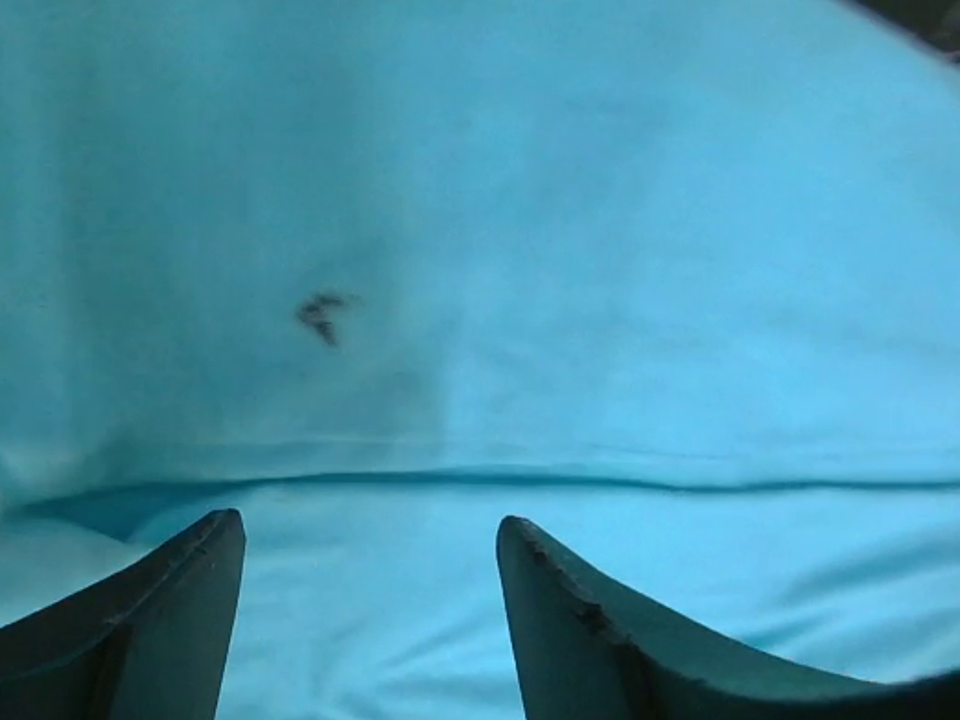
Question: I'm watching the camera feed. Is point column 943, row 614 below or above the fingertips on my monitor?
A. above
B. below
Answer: B. below

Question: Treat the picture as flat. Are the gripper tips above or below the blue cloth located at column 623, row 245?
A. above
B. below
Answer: B. below

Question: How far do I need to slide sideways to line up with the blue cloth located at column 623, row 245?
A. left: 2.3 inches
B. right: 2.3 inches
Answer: B. right: 2.3 inches

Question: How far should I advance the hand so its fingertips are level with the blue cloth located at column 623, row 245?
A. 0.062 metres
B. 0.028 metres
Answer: A. 0.062 metres

